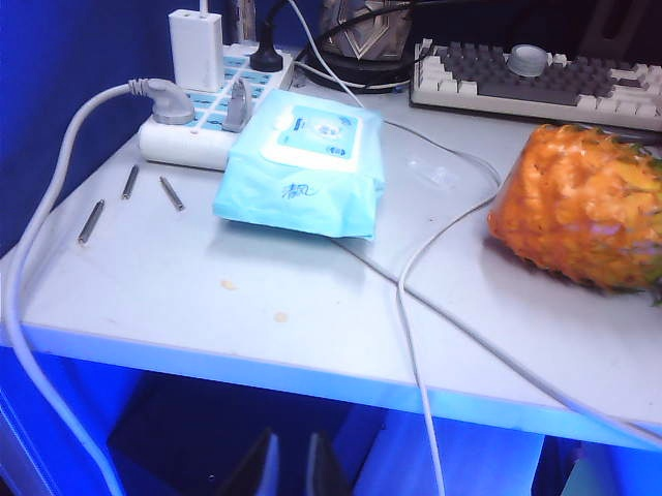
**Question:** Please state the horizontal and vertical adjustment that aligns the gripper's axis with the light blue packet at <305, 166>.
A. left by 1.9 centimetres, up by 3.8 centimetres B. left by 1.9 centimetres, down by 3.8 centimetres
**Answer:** B

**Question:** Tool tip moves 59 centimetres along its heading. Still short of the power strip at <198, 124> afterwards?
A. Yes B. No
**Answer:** B

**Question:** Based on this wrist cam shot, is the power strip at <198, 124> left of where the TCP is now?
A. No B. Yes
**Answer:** B

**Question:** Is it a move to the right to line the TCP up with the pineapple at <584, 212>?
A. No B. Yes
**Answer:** B

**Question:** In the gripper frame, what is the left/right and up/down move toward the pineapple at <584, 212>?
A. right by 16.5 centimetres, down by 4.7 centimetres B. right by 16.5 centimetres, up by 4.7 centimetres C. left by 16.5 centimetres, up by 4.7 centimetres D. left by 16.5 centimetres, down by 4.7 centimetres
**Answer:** A

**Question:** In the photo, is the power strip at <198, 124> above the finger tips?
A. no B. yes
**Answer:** B

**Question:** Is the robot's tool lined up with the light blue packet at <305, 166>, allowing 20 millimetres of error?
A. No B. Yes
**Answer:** A

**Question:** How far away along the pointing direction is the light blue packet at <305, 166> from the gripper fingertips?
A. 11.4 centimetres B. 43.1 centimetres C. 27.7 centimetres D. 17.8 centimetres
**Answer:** C

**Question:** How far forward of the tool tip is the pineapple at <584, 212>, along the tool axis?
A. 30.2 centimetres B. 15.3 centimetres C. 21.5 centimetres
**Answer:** C

